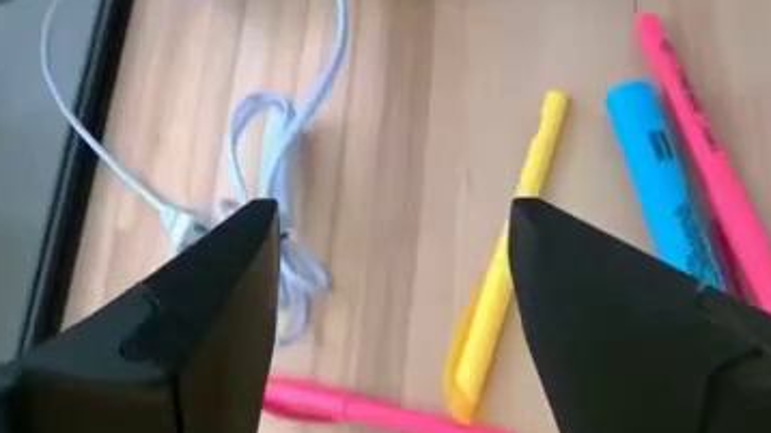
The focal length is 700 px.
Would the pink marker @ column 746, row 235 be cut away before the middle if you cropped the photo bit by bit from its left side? no
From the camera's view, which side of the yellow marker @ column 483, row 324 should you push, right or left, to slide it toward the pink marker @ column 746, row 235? left
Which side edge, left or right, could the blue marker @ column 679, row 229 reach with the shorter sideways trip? right
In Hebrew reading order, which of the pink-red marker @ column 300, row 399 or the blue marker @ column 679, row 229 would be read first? the blue marker
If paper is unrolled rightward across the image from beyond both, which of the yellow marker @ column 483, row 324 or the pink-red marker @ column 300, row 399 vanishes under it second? the yellow marker
